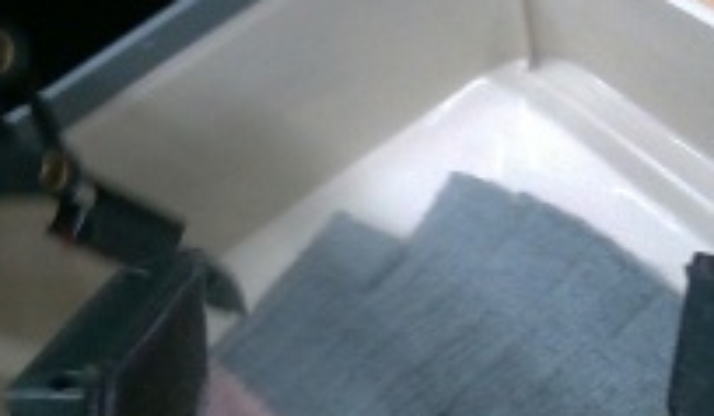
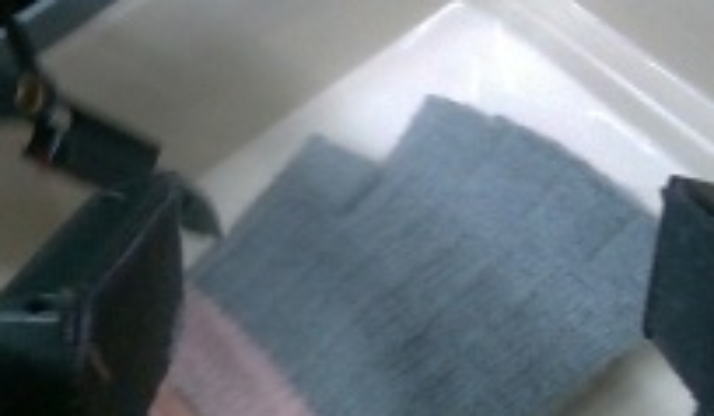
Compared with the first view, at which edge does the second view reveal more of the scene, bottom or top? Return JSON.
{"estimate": "bottom"}
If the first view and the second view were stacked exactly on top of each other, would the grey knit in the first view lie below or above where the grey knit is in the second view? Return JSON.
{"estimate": "below"}
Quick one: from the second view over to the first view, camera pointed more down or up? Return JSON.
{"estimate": "up"}
